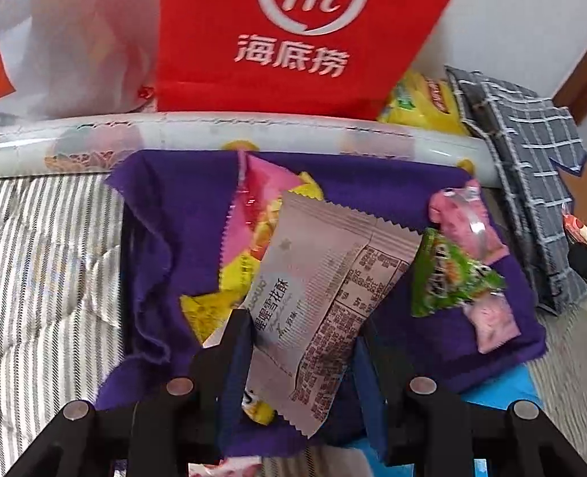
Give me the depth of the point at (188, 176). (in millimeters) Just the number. 257
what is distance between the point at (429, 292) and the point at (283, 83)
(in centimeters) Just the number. 21.8
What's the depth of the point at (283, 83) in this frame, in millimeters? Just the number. 293
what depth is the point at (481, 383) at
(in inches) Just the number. 8.1
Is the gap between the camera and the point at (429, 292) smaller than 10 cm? no
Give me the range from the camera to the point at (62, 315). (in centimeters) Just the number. 19.8
